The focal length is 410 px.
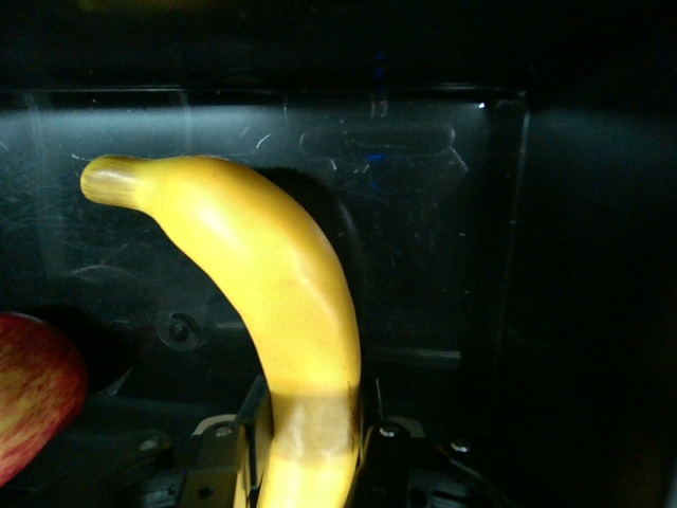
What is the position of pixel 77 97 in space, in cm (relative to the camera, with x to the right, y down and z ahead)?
(-11.1, -6.7, 17.0)

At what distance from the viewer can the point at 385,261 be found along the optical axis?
175 millimetres

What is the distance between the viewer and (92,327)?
0.659 feet

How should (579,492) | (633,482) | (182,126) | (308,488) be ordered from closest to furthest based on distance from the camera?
(633,482), (579,492), (308,488), (182,126)

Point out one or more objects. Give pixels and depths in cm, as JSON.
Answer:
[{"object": "banana", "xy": [270, 307], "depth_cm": 12.9}, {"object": "apple", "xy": [33, 386], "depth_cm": 16.5}]

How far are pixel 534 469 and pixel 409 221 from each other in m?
0.104

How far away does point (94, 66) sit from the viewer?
138mm

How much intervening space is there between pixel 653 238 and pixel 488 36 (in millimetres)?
61

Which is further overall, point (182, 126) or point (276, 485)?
point (182, 126)

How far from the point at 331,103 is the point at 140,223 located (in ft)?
0.329

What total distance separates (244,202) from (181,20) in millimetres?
52

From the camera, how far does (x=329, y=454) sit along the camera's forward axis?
140 millimetres

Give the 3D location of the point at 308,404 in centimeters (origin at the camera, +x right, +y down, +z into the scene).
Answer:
(-1.1, 4.9, 13.7)

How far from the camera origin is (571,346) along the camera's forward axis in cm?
12.4

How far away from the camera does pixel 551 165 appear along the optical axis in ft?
0.451

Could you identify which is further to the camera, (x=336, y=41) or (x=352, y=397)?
(x=352, y=397)

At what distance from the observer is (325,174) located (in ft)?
0.549

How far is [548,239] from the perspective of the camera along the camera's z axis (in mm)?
139
